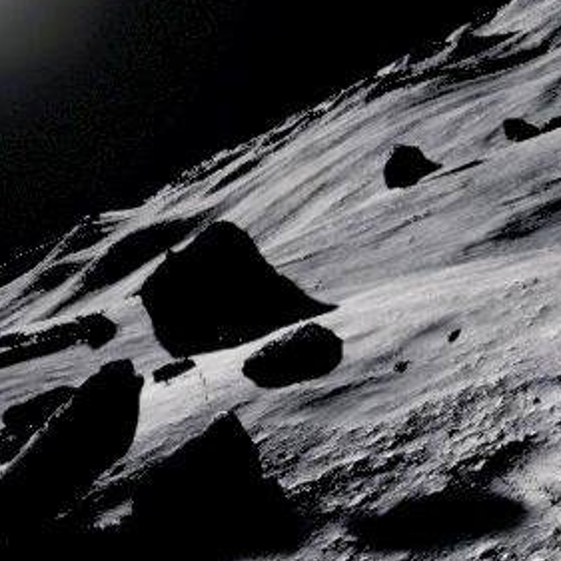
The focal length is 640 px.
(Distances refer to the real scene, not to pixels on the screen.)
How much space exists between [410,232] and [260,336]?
8293 mm

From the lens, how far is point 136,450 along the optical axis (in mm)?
7800

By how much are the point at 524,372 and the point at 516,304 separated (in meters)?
2.41

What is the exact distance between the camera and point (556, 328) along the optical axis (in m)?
6.49

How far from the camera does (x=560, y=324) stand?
21.6ft

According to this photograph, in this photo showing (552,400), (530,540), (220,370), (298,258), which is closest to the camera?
(530,540)

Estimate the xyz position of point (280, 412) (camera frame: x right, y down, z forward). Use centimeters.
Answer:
(5, 145, 725)

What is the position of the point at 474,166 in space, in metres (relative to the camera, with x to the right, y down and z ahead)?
(8.28, -4.88, 26.15)

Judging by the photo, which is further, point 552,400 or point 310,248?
point 310,248

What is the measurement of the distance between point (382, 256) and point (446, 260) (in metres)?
2.90

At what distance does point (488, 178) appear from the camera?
21.3 m

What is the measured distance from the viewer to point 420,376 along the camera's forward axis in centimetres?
672

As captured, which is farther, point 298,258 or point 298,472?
point 298,258

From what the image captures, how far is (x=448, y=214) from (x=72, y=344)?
1102 cm

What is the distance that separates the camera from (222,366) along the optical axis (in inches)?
400

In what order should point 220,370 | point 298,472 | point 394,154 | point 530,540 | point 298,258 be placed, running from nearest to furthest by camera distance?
point 530,540
point 298,472
point 220,370
point 298,258
point 394,154

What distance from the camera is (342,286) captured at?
1517cm

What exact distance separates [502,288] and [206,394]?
4.31 m

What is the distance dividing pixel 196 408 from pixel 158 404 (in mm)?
1170

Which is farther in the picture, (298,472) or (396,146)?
(396,146)

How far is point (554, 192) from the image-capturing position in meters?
16.1

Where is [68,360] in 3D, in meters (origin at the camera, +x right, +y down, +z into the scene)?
(-4.67, 1.81, 16.04)

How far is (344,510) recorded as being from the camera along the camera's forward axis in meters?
4.44
